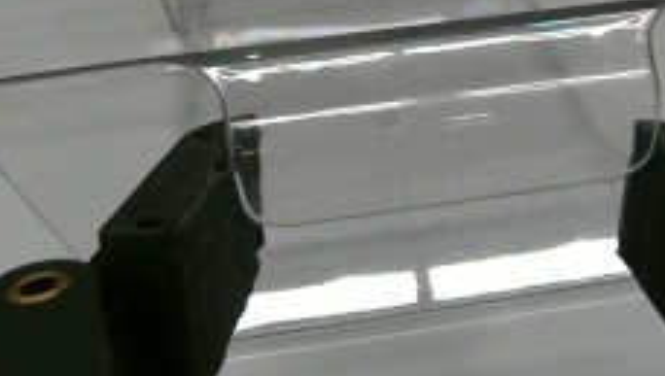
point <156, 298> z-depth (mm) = 74
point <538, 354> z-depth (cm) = 17.0
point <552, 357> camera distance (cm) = 16.9
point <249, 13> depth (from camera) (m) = 0.260
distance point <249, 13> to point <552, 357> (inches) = 6.9
